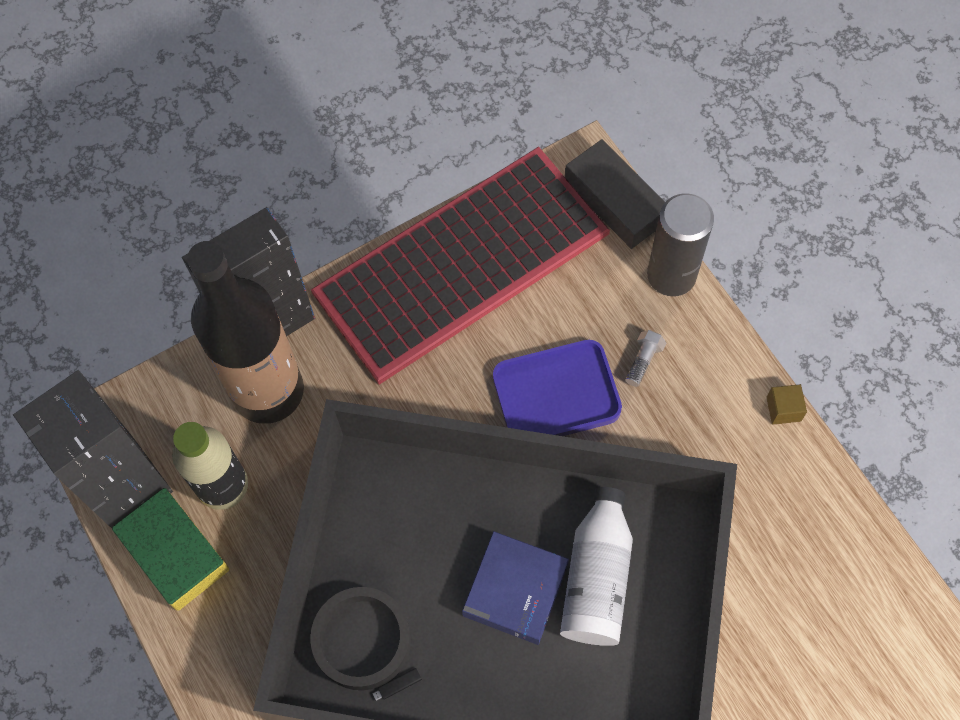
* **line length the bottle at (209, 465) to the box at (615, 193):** 52 centimetres
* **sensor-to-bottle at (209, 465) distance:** 120 centimetres
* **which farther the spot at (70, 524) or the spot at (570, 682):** The spot at (70, 524)
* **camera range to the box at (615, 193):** 139 centimetres
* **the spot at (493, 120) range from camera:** 246 centimetres
